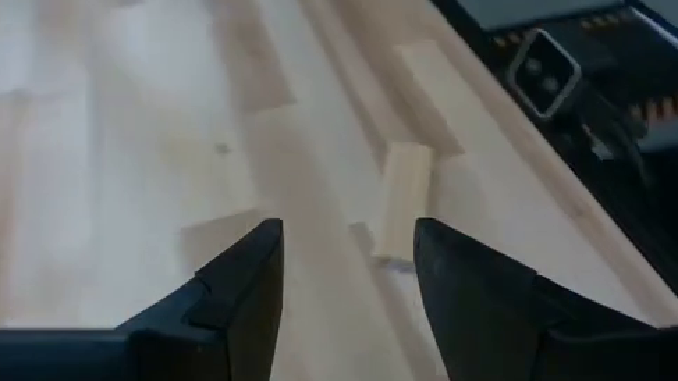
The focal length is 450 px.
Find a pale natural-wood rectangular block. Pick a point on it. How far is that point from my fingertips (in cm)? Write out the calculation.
Where the fingertips would meet: at (347, 242), depth ~ 11.0 cm
Pale natural-wood rectangular block: at (405, 171), depth ~ 25.4 cm
Forward = object depth - fingertip depth = 25.4 - 11.0 = 14.4 cm
Right of the fingertips ~ 4.6 cm
Down from the fingertips ~ -1.5 cm
Straight-line distance = sqrt(forward**2 + right**2 + down**2) = sqrt(14.4**2 + 4.6**2 + (-1.5)**2) = 15.2 cm
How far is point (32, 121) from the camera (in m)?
0.296
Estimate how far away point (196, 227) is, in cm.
24.8
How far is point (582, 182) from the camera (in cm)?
26.8
